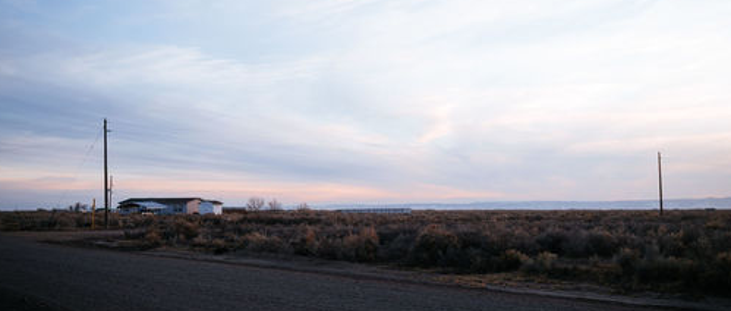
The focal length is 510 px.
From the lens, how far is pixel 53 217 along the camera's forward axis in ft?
190

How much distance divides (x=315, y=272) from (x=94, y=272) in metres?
6.67

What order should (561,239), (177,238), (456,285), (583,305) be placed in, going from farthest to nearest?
(177,238) > (561,239) > (456,285) > (583,305)

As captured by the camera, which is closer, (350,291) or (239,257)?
(350,291)

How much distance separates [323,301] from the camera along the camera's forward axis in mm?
10674

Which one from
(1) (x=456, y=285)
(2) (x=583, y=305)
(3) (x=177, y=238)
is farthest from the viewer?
(3) (x=177, y=238)

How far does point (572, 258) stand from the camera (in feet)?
61.8

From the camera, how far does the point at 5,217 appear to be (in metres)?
63.6

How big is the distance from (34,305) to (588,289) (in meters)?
12.3

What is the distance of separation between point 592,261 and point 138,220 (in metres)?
50.6

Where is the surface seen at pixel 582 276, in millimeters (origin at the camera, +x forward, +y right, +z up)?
(14645, 6093, -3408)

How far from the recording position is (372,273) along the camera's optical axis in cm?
1643

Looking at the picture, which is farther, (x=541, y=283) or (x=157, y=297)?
(x=541, y=283)

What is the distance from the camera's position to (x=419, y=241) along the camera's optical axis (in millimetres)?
20041

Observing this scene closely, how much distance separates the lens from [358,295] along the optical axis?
11.5 m

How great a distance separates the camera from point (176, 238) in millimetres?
28955

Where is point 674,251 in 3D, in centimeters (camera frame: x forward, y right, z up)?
(1734, 1022, -318)

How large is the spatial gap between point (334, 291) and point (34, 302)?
6262mm

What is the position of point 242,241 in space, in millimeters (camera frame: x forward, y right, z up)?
(25340, -6163, -4288)

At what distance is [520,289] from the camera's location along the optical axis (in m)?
12.8

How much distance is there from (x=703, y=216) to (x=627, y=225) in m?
23.2

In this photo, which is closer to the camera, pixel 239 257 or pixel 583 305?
pixel 583 305

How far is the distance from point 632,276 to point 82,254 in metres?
20.3
